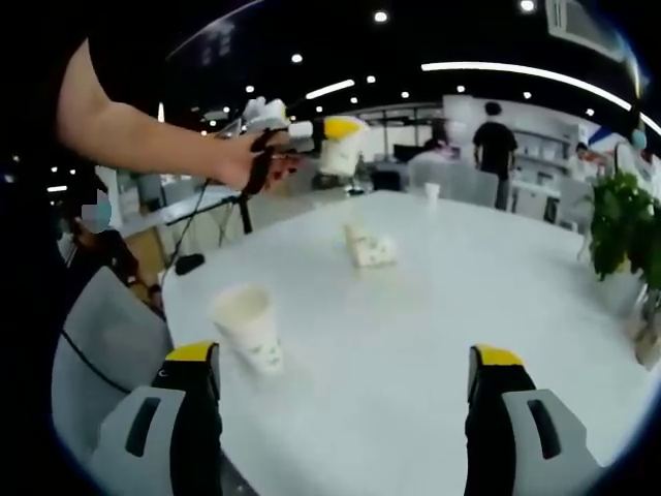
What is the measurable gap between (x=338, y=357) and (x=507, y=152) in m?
2.471

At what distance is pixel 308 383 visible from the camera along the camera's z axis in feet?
0.724

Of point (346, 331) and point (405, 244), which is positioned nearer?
point (346, 331)

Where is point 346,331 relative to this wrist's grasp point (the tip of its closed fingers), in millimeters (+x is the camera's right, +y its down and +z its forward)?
(-5, 61, 173)

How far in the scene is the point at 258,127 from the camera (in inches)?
11.12

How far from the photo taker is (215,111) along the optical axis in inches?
150.64

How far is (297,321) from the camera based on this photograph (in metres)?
0.323

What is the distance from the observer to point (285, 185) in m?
4.893

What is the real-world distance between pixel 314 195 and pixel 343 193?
69.5cm

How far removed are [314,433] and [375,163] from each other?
5.084m

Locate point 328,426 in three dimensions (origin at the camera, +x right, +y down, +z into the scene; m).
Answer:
(-0.014, 0.179, 0.169)

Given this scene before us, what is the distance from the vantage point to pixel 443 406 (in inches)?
6.81

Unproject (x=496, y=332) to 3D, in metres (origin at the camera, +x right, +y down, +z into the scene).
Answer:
(0.232, 0.123, 0.253)

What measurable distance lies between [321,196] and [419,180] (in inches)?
125.82

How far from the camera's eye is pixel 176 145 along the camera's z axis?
0.201m

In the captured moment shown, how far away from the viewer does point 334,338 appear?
0.945 feet

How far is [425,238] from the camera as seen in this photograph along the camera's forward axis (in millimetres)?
587

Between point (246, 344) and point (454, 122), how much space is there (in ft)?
10.984

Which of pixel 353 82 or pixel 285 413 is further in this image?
pixel 353 82

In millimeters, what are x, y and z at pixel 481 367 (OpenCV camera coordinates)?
(62, 52, 73)

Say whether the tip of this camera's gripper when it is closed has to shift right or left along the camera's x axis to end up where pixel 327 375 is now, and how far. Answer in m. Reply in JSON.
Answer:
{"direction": "left", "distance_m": 0.029}

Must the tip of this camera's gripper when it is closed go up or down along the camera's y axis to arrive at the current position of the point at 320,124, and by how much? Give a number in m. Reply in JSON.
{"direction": "up", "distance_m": 0.228}

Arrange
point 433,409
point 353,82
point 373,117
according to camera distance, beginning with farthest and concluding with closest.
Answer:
point 373,117, point 353,82, point 433,409

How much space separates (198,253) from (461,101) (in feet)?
17.389

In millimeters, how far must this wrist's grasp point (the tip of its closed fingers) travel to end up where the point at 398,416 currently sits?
134

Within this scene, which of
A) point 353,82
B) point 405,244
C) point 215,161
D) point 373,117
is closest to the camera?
point 215,161

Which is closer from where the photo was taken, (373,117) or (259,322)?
(259,322)
